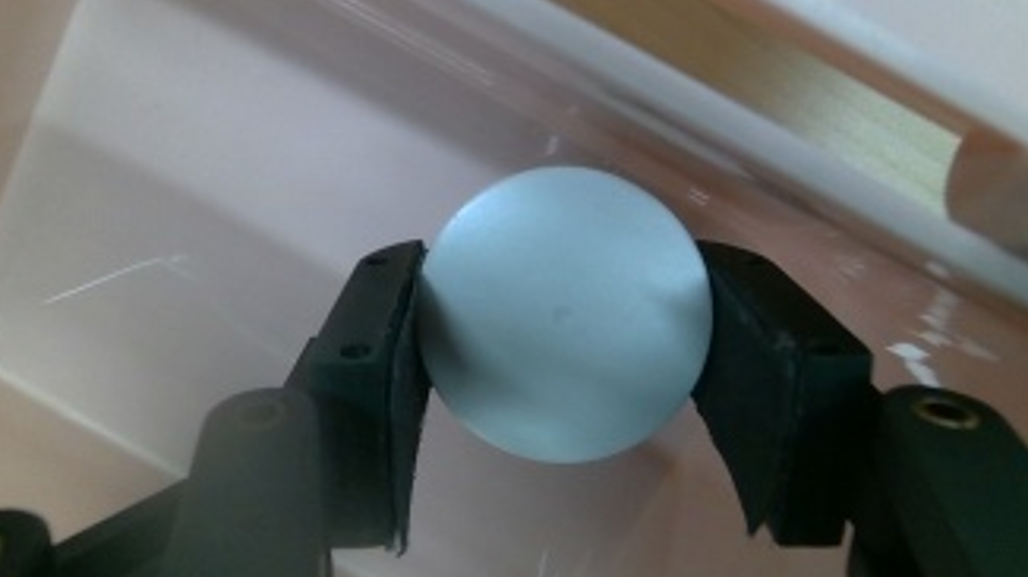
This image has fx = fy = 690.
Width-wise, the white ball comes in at 39 mm.
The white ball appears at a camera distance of 90 mm.
